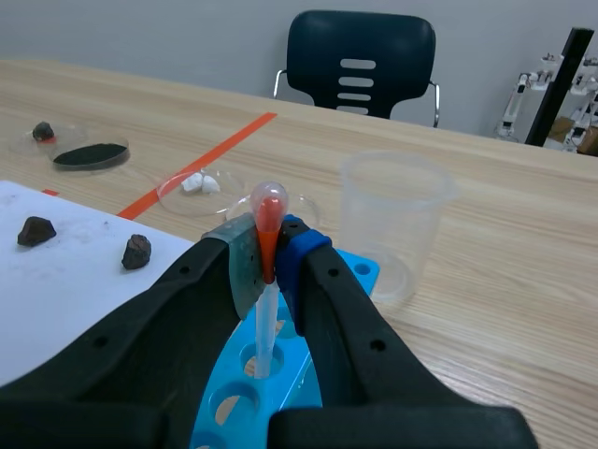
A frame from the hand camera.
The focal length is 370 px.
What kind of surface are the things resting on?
A light wood-grain tabletop
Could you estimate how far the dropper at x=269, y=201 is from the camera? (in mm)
around 109 millimetres
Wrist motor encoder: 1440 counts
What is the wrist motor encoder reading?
1440 counts
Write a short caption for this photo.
A robot gripper holds a dropper above a blue rack on a table with dishes and dark lumps.
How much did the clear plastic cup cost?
The photo can't tell me what the cup cost.
